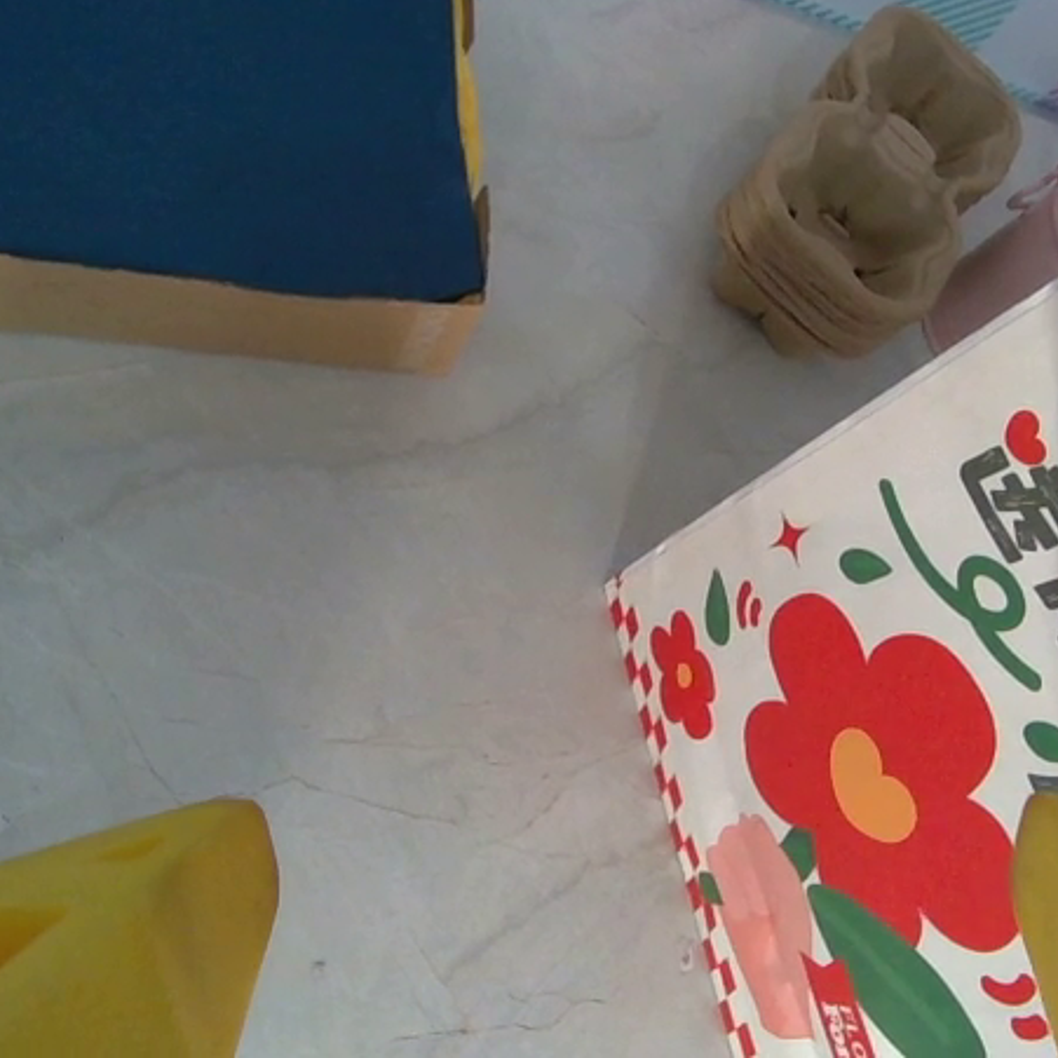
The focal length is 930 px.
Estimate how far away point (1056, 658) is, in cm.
20.4
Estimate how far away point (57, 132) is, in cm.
32.2
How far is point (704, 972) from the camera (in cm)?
35.4
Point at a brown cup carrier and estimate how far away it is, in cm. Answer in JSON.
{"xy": [848, 294], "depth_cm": 41.2}
